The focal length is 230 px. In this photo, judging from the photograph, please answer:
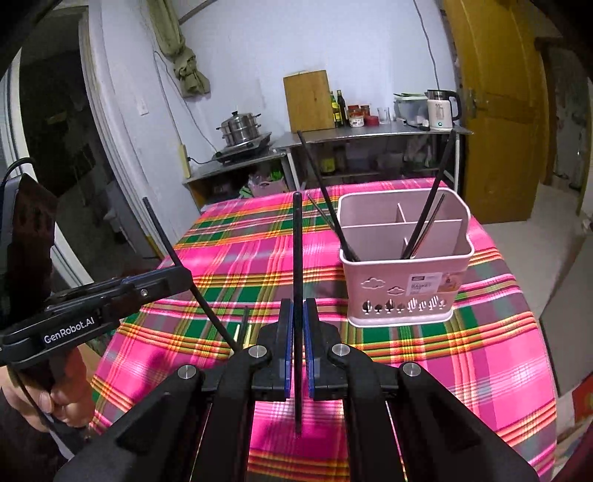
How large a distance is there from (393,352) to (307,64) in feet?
5.575

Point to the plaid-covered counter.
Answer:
(500,333)

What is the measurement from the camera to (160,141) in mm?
1141

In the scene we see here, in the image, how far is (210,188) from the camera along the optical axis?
5.159 ft

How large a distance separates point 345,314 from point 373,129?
1.217 m

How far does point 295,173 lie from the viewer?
4.246 feet

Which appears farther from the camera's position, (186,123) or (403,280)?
(186,123)

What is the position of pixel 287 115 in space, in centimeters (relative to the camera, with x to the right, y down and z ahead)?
(-5.7, -97.6, 146.4)

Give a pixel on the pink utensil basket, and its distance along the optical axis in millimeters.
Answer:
(403, 289), 227 millimeters

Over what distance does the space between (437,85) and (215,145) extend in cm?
179.1

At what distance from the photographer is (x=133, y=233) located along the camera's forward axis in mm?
1749

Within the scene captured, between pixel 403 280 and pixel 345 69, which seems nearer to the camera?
pixel 403 280

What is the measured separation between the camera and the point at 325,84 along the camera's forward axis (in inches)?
48.35

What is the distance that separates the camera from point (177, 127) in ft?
4.149

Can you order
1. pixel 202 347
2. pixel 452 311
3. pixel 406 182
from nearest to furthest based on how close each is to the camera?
1. pixel 452 311
2. pixel 202 347
3. pixel 406 182

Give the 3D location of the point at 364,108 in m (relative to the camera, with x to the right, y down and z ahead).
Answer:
(0.472, -0.961, 1.300)

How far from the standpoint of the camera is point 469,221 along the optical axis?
0.626 feet

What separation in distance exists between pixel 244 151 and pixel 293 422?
134.0 centimetres

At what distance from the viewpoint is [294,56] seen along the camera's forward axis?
1167 millimetres
